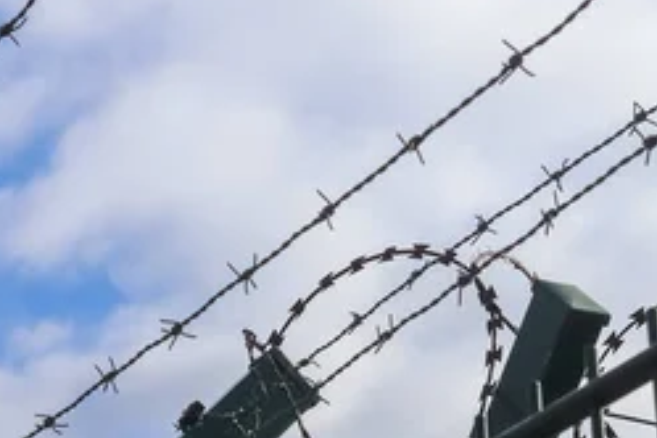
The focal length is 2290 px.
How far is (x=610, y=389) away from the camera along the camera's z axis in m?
3.73

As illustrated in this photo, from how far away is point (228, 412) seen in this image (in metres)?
7.55

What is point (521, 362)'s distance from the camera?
6.18 metres

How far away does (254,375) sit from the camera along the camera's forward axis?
7.43 m

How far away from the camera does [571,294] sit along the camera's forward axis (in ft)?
20.0

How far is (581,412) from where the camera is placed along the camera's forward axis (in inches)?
150

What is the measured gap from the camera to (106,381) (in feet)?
24.4
